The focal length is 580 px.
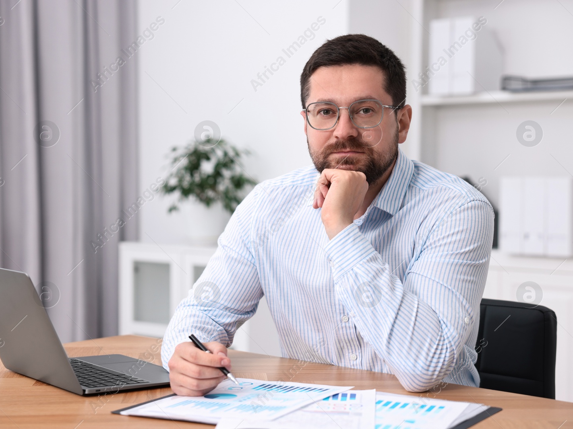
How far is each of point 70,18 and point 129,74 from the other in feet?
1.66

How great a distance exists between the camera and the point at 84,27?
3.09 meters

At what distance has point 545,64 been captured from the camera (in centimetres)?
274

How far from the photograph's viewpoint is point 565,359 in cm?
245

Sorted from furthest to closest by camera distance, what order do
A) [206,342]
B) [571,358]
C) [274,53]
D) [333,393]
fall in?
[274,53] > [571,358] > [206,342] > [333,393]

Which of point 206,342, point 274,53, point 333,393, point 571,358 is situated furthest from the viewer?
point 274,53

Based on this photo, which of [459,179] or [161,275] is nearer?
[459,179]

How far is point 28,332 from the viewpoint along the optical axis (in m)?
0.98

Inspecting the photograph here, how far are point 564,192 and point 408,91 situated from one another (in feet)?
3.05

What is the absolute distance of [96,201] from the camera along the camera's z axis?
3.20m

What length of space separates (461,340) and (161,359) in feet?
1.95

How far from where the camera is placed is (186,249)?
285cm

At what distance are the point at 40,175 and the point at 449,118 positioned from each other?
6.82 feet

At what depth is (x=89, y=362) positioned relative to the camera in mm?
1160

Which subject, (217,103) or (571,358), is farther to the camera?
(217,103)

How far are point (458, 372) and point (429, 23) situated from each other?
2.22 metres

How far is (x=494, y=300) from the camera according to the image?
1.37 metres

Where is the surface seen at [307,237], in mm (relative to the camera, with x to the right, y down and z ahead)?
(48, 53, 1360)

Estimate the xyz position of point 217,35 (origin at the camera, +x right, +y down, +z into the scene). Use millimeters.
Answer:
(-371, -959, 3124)

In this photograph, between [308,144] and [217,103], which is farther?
[217,103]

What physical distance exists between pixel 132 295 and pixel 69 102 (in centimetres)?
104

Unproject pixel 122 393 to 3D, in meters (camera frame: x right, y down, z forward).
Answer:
(-0.28, 0.30, 0.98)

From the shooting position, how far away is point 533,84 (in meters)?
2.58
